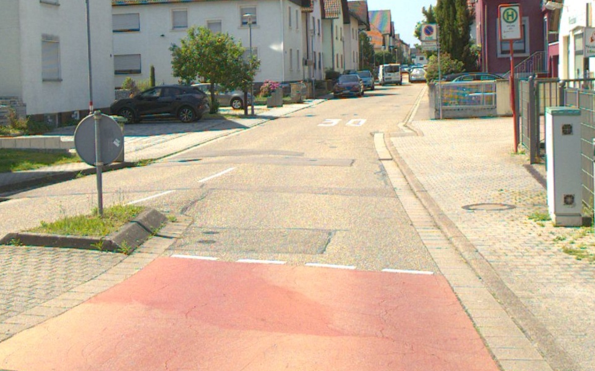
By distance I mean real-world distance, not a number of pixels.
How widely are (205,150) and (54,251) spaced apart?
58.5 feet

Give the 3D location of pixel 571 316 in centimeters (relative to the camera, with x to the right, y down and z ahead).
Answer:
(203, 93, 769)

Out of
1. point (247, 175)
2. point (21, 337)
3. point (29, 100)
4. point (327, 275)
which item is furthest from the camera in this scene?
point (29, 100)

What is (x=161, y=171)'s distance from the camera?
71.2 ft

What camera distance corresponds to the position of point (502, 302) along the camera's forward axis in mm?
8246

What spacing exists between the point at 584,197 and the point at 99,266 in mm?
5751

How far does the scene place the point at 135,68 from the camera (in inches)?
2709

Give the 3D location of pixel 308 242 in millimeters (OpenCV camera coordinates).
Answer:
(117, 605, 11256)

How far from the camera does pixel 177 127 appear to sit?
127 ft

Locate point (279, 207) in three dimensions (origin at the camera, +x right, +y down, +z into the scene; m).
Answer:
(-0.26, 0.30, 14.22)

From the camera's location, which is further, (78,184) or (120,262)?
(78,184)

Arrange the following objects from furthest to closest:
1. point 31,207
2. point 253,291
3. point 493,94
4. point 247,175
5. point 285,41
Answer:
point 285,41 → point 493,94 → point 247,175 → point 31,207 → point 253,291

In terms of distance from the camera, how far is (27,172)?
873 inches

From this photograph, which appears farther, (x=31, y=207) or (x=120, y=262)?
(x=31, y=207)

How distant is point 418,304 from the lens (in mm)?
8094

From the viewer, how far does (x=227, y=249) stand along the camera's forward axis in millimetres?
10787

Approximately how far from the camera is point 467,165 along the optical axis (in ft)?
68.9

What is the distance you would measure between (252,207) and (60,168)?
966cm

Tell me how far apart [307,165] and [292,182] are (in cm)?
349

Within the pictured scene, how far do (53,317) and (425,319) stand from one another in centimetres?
274

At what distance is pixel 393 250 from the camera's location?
10.9 metres

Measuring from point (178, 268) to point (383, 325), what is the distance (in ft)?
9.46

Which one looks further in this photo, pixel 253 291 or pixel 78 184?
pixel 78 184
